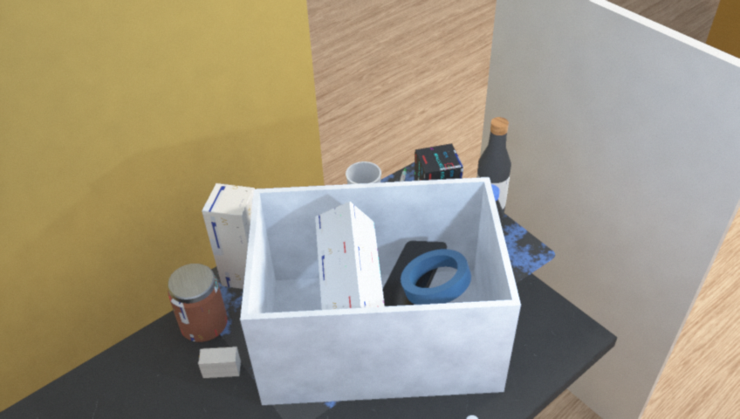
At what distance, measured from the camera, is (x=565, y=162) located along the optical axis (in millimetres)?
1477

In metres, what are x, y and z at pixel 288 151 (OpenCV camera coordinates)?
(-0.193, -0.137, 1.691)

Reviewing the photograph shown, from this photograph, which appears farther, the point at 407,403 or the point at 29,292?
the point at 29,292

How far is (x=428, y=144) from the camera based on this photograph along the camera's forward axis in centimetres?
260.6

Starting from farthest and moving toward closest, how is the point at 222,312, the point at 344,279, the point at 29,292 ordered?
the point at 29,292 > the point at 222,312 > the point at 344,279

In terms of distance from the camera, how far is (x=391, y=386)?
109.8 centimetres

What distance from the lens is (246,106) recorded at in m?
1.532

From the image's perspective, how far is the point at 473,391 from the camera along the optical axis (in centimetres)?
111.9

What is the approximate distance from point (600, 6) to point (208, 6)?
0.709 meters

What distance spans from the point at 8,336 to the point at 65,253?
8.23 inches

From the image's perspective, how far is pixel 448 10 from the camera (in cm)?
329.8

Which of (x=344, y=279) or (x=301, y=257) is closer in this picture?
(x=344, y=279)

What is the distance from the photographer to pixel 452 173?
52.20 inches

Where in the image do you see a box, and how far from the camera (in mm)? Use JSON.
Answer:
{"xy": [347, 259], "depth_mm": 1056}

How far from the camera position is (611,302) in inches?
61.84

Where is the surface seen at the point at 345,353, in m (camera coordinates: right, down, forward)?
(-0.036, 0.209, 1.032)

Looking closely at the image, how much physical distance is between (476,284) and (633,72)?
45.8cm

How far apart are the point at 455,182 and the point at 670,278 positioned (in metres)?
0.545

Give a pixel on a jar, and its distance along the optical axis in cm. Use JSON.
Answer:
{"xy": [197, 302], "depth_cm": 113.8}
